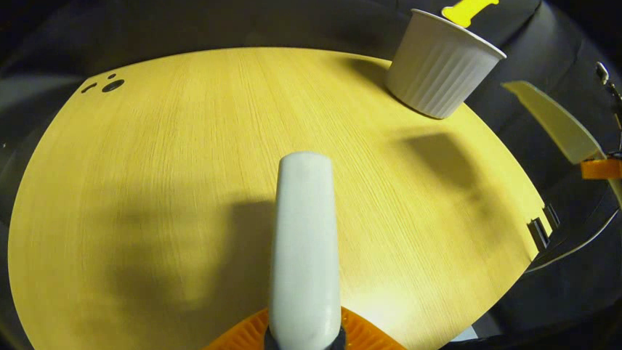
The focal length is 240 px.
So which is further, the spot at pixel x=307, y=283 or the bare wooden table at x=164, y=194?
bare wooden table at x=164, y=194
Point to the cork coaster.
not in frame
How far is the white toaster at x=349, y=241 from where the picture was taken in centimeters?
not in frame
